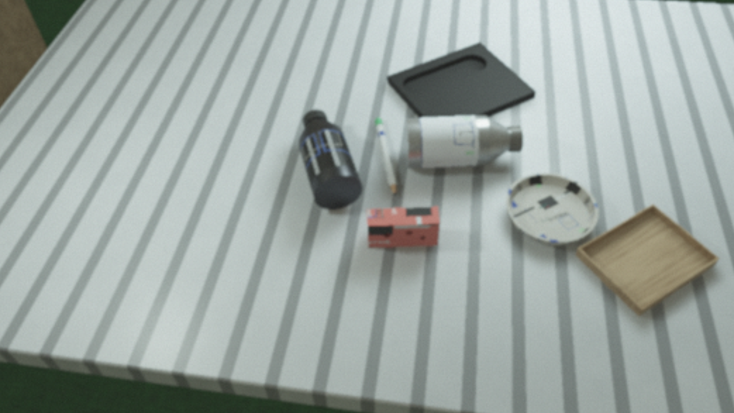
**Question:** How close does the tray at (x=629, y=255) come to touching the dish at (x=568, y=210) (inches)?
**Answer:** 0.3

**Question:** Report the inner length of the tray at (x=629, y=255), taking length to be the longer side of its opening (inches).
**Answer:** 4.1

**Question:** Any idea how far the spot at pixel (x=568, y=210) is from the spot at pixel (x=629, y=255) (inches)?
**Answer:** 3.0

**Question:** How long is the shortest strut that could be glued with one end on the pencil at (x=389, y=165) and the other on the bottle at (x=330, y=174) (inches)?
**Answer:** 1.5

